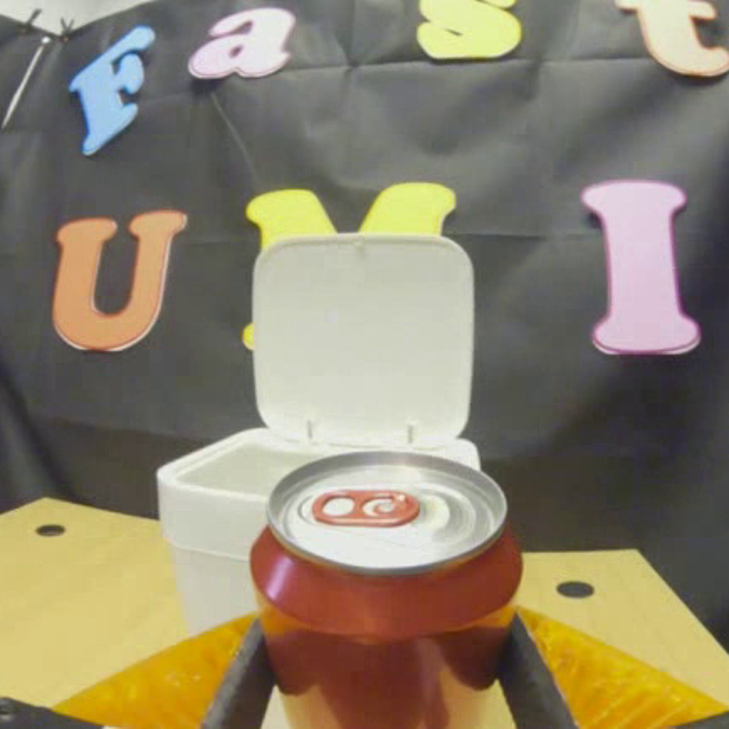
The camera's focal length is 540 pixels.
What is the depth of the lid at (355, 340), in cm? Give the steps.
Physical size ≈ 19.0 cm
Opposite edges: (254, 340), (472, 340)
Size in pixels = 472 - 254 = 218 px
Distance from the camera = focal length · physical size / size in pixels = 540 · 19.0 / 218 = 47.1 cm
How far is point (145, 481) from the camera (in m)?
0.907
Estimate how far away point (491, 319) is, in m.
0.801
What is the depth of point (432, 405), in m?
0.457
